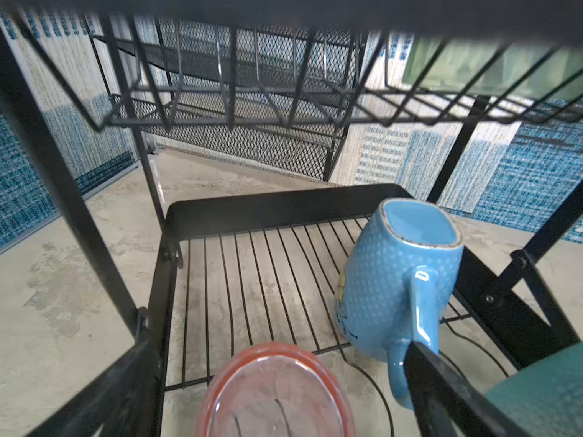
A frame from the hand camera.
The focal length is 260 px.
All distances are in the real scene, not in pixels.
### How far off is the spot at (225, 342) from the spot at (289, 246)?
Approximately 0.135m

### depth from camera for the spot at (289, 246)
Approximately 0.328m

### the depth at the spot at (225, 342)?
Approximately 0.225m

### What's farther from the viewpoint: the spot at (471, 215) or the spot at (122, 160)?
The spot at (122, 160)

